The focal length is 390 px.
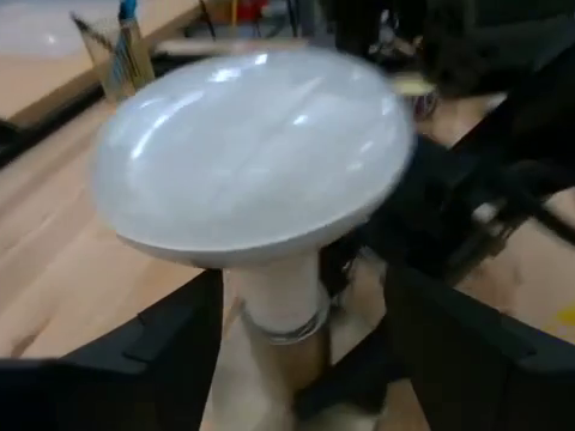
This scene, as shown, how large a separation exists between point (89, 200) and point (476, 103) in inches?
17.54

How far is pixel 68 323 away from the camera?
0.27m

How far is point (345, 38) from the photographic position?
0.47 meters

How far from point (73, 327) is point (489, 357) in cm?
28.5

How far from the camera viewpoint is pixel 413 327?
90 millimetres

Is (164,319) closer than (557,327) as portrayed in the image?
Yes

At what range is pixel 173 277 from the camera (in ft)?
0.99

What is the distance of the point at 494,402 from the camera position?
0.210 feet

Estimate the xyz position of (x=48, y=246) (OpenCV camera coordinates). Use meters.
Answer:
(-0.217, 0.028, 0.341)

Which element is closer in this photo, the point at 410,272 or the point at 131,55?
the point at 410,272

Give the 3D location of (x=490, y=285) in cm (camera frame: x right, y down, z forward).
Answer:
(14.0, 4.8, 27.1)

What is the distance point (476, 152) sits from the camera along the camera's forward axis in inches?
7.88

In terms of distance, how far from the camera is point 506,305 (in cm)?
25.7

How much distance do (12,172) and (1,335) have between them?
10.02 inches

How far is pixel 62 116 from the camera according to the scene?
0.53 m

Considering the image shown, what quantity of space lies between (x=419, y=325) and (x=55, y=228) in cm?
37.1

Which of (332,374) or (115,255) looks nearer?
(332,374)
